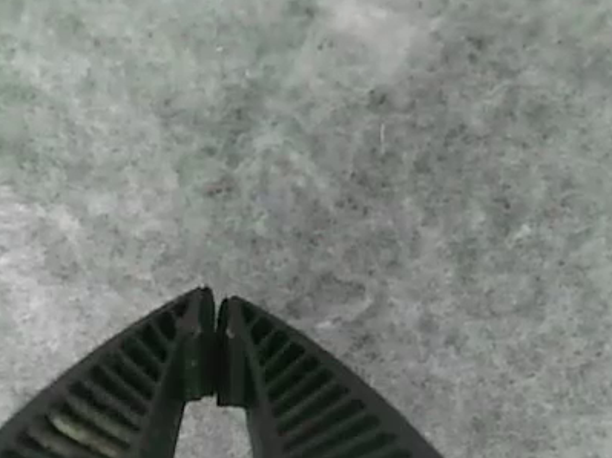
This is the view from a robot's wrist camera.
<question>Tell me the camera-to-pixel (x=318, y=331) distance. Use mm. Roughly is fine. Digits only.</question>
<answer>136</answer>
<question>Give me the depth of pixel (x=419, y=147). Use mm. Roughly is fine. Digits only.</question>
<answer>135</answer>
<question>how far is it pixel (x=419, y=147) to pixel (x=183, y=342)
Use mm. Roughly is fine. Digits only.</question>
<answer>59</answer>
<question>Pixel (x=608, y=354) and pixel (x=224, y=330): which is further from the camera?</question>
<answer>pixel (x=608, y=354)</answer>
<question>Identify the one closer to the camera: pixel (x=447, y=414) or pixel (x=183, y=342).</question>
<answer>pixel (x=183, y=342)</answer>
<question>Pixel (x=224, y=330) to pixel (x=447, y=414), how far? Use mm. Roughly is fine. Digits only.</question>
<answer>52</answer>
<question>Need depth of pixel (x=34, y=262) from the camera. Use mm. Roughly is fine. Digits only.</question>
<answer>129</answer>
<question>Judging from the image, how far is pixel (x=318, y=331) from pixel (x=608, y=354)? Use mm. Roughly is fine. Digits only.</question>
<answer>59</answer>
